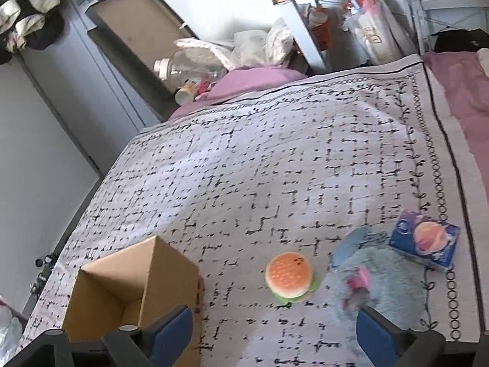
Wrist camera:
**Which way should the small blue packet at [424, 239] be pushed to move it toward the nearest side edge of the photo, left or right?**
right

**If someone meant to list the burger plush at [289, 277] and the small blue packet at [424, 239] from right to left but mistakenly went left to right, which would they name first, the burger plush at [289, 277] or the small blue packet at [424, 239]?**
the burger plush

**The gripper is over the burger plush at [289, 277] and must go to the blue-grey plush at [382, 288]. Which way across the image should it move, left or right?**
right

